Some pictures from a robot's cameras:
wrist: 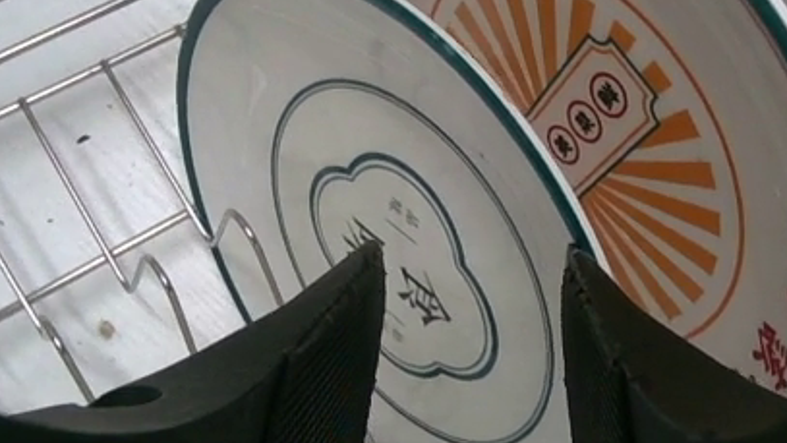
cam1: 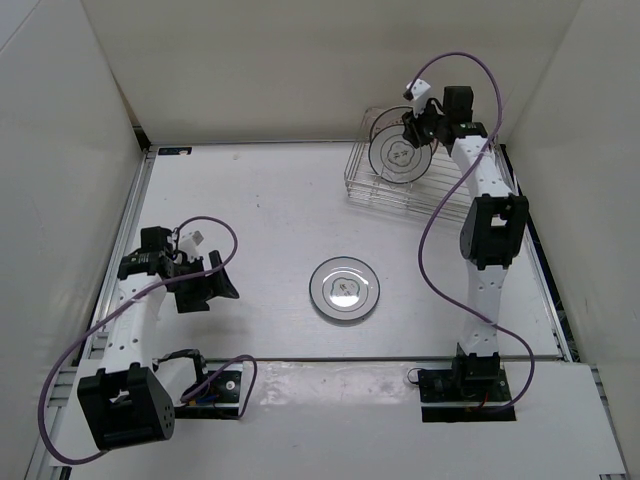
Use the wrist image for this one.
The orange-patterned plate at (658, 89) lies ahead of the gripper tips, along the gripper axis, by 4.0 centimeters.
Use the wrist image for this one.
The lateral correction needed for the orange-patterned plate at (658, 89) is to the right.
